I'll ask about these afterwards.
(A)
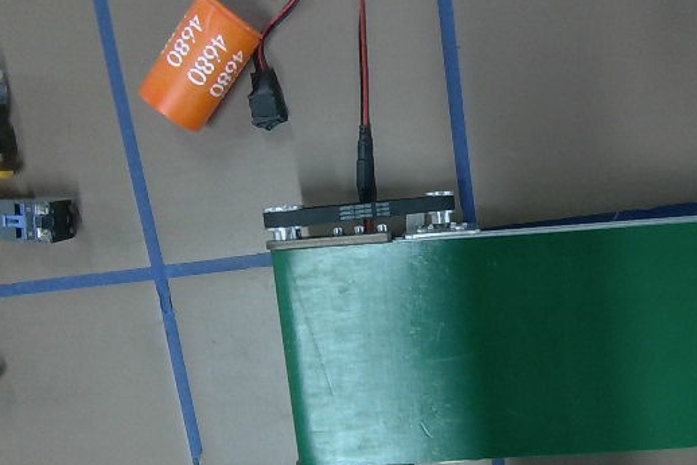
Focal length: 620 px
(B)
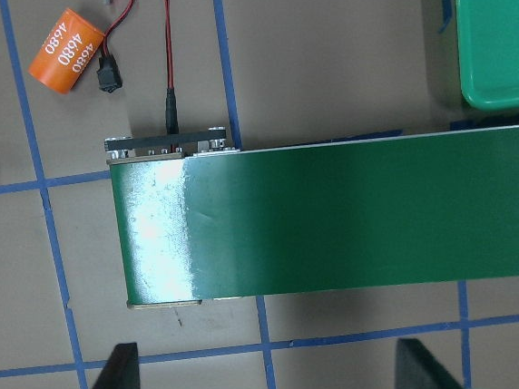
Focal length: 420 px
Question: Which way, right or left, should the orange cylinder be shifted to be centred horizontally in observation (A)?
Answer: right

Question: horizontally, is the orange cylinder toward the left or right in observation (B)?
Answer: left

